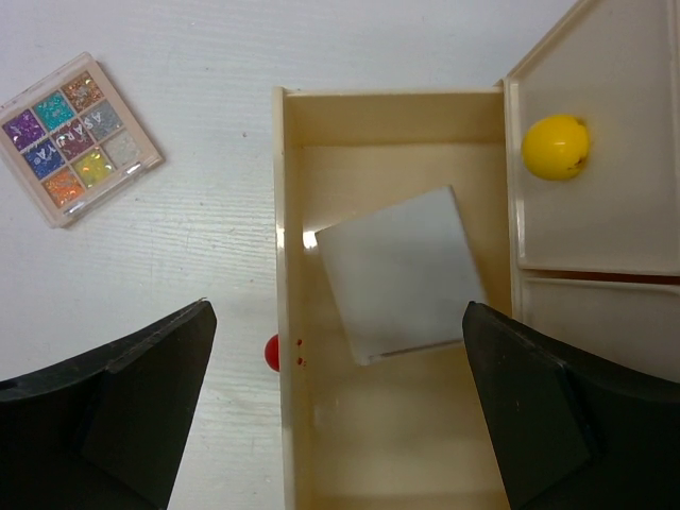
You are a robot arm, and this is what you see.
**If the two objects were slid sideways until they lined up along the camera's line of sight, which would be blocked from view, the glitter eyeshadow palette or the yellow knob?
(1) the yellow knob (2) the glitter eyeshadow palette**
(2) the glitter eyeshadow palette

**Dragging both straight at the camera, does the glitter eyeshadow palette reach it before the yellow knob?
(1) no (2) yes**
(1) no

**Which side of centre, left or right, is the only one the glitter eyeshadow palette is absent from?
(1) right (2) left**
(1) right

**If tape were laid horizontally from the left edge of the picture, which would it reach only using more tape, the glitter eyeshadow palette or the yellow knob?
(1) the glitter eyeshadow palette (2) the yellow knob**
(2) the yellow knob

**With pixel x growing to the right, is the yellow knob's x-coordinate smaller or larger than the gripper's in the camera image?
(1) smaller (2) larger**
(2) larger

